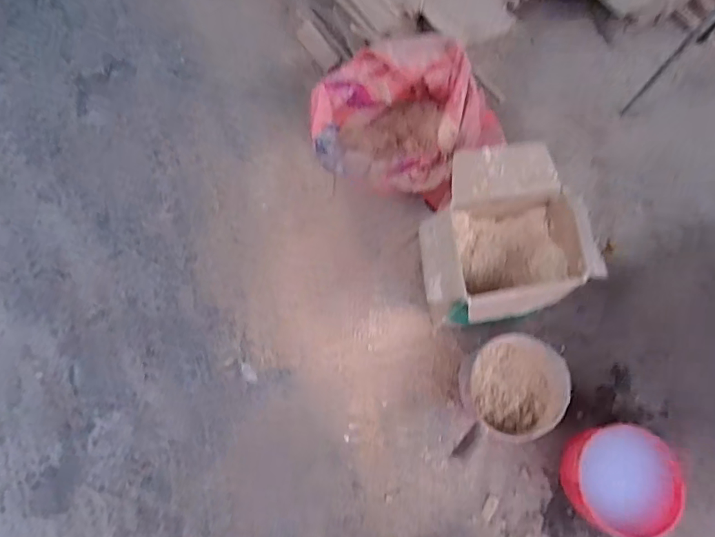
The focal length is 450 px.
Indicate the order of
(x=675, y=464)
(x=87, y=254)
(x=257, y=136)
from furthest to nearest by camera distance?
(x=257, y=136), (x=87, y=254), (x=675, y=464)

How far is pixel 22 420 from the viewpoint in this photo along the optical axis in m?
1.023

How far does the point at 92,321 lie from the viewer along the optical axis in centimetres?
109.7

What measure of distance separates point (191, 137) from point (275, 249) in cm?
42.3

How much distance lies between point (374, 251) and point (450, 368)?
0.342 meters

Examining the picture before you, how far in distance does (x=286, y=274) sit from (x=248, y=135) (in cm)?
44.7

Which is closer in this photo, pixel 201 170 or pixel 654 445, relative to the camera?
pixel 654 445

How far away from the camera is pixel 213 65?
55.70 inches

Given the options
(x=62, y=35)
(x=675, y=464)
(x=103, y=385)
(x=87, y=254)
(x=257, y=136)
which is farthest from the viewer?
(x=62, y=35)

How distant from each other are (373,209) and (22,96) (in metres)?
1.133

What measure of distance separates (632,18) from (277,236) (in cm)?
134.4

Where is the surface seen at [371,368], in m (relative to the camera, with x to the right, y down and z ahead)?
(0.032, 0.233, 1.060)

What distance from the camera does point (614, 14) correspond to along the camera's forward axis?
57.42 inches

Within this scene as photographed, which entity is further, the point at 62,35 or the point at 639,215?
the point at 62,35

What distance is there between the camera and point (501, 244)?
0.976 m

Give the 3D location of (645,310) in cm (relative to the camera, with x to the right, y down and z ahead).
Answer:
(74.5, 10.8, 117.2)

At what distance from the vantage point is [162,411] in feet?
3.375

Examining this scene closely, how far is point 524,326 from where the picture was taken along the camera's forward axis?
1.167m

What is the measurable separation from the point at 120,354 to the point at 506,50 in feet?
4.669

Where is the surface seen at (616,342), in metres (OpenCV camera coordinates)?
(0.649, 0.185, 1.135)

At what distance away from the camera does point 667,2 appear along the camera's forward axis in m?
1.456

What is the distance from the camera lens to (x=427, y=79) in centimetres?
105.4
